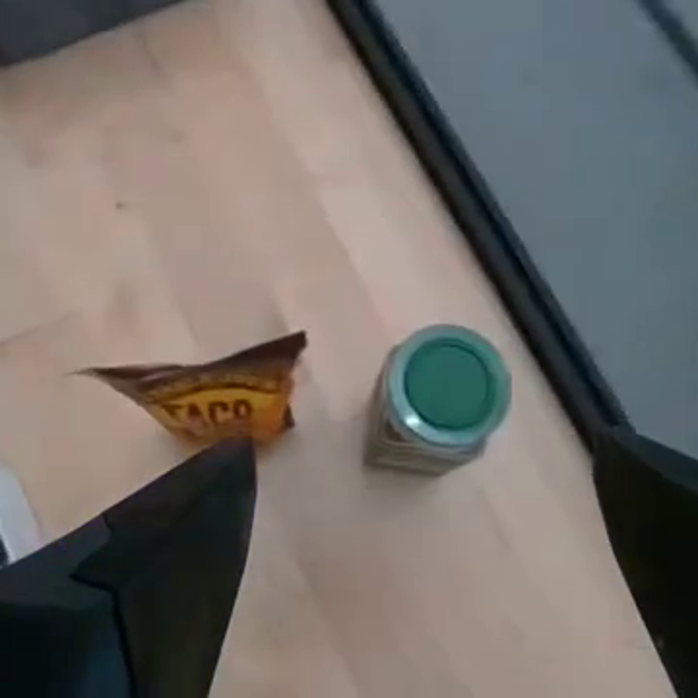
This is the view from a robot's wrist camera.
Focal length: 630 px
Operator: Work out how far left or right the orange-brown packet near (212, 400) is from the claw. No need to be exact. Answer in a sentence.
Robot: To be in line with the orange-brown packet near (212, 400), the fingertips should slide 6 cm to the left.
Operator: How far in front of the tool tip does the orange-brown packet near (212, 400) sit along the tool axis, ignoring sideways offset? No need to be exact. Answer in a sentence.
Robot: The forward distance from the fingertips along the gripper's axis to the orange-brown packet near (212, 400) is 11 cm.
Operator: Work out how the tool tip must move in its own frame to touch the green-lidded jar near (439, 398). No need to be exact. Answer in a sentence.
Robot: Move 2 cm to the right, 4 cm down and 10 cm forward.
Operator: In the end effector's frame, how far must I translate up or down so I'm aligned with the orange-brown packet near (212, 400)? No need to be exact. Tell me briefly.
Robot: It's 4 cm down in the gripper's frame.
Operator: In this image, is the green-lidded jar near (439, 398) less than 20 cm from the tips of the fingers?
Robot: yes
